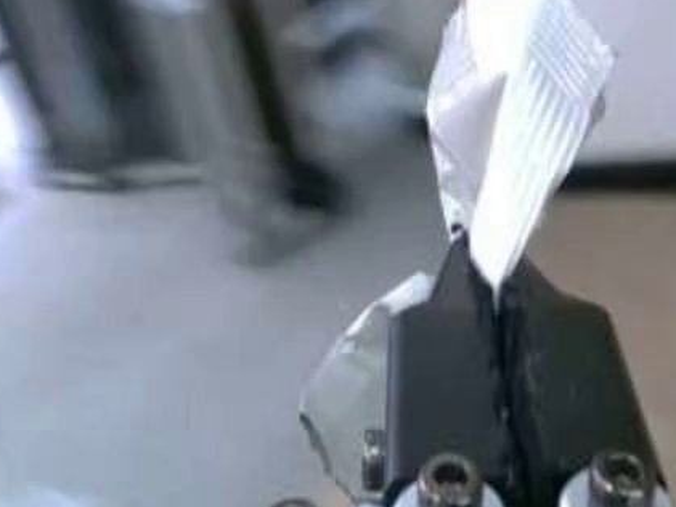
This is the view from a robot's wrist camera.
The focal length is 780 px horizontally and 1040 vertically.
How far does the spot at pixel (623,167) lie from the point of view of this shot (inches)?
40.4
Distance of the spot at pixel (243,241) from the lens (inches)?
49.1
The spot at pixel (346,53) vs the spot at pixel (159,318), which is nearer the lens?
spot at pixel (159,318)
